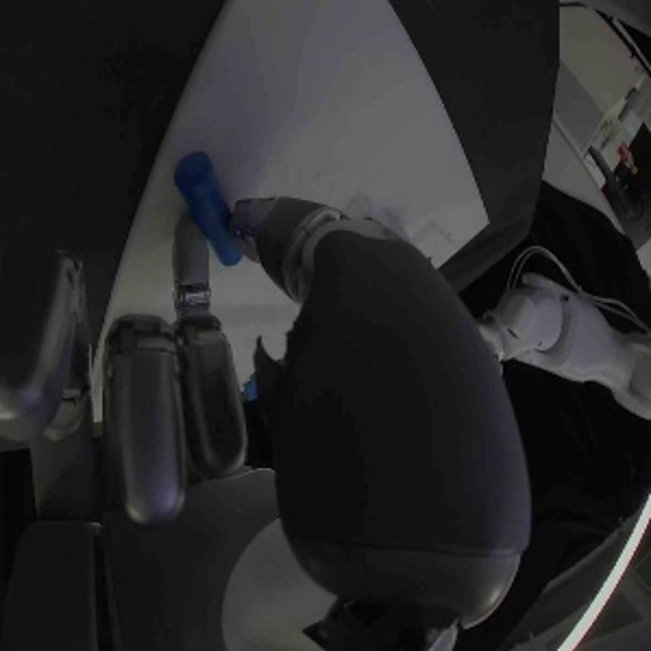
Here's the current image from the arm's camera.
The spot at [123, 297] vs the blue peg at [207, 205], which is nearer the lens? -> The blue peg at [207, 205].
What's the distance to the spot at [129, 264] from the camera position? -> 4.2 inches.
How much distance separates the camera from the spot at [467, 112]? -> 5.5 inches.
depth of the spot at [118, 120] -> 2.5 inches.
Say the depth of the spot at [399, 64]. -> 3.9 inches.
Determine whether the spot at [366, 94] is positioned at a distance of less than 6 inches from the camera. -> Yes.
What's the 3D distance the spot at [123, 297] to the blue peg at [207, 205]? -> 2.6 inches.
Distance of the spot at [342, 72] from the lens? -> 3.6 inches.
